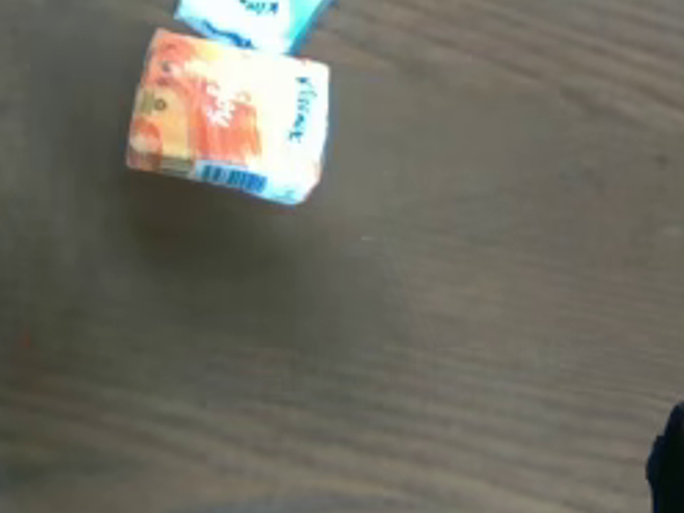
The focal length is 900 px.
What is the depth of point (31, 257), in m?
0.333
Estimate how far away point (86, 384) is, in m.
0.317
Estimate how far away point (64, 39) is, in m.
0.379
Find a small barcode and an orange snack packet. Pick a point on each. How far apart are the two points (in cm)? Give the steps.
Small barcode: at (246, 180), depth ≈ 34.7 cm
Orange snack packet: at (227, 128), depth ≈ 34.3 cm
Offset in the image plane ≈ 2.1 cm
Depth offset = 34.7 - 34.3 = 0.4 cm
Distance = √(offset in the image plane² + depth offset²) = √(2.1² + 0.4²) = 2.1 cm
